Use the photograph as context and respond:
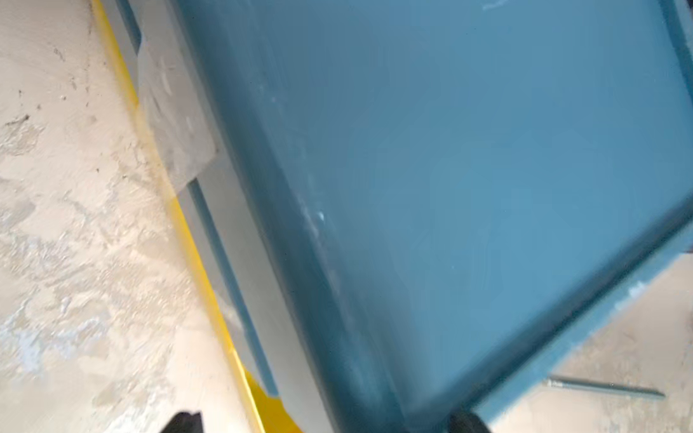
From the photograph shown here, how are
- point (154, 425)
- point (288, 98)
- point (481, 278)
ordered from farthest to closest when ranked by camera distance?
point (154, 425), point (481, 278), point (288, 98)

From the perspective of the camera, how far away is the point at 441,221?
0.111m

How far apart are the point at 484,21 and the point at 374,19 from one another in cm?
3.7

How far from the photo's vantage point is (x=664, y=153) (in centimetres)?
15.4

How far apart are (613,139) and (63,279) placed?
0.958ft

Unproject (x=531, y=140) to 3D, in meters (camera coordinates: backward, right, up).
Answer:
(-0.127, 0.055, 0.021)

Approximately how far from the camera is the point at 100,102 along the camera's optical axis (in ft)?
0.892

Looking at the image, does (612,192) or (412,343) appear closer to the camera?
(412,343)

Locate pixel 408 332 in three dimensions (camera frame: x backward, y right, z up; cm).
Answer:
(-10.4, 1.4, -2.6)

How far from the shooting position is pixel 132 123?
0.280 m

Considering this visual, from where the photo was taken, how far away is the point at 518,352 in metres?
0.120

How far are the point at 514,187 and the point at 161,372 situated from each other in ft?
0.820

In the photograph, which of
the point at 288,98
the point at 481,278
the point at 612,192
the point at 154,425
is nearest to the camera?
the point at 288,98

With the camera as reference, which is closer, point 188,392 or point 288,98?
point 288,98

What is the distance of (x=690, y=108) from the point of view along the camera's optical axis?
16.2 centimetres

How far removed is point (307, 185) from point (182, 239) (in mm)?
222

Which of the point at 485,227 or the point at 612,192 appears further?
the point at 612,192

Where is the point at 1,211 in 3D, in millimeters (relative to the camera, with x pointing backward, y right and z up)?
(-246, -204, 3)

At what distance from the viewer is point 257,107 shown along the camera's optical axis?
8.7cm

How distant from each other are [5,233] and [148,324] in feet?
0.317

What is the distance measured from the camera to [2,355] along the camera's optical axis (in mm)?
243

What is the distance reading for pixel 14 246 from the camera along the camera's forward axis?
248mm

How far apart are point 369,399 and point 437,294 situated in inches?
1.18
